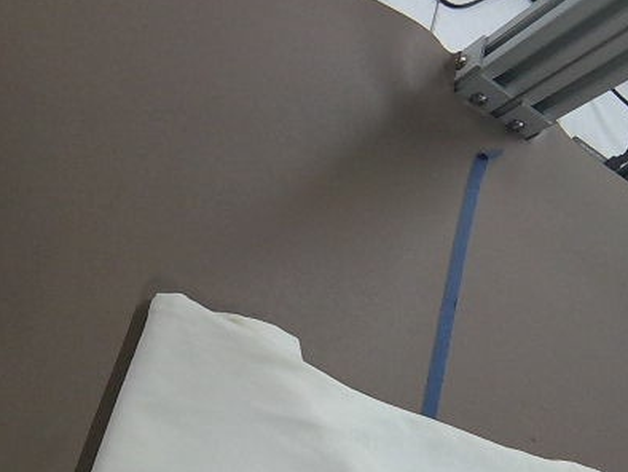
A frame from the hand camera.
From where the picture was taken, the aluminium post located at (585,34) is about 42.0 centimetres away.
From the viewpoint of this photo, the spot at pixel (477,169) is 47.0 centimetres away.
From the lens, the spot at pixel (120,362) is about 30.8 centimetres away.
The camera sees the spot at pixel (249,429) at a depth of 33.0 centimetres.
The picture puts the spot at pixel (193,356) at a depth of 32.6 centimetres.
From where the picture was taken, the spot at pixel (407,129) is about 44.7 centimetres away.
